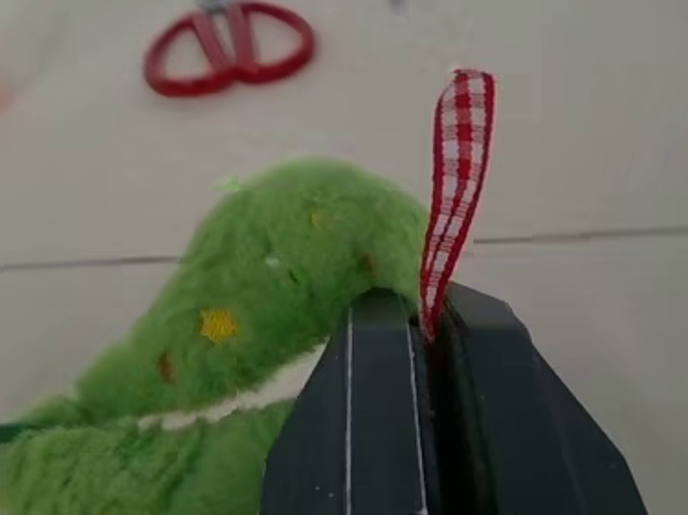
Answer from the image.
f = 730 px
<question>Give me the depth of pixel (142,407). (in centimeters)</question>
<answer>Its depth is about 11.0 centimeters.</answer>
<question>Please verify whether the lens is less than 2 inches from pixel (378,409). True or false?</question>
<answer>False</answer>
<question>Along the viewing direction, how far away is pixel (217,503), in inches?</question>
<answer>The camera is 3.7 inches from pixel (217,503).</answer>
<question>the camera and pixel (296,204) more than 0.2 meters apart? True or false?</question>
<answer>False</answer>
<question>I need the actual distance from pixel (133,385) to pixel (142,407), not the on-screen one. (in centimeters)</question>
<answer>Around 0.4 centimeters.</answer>
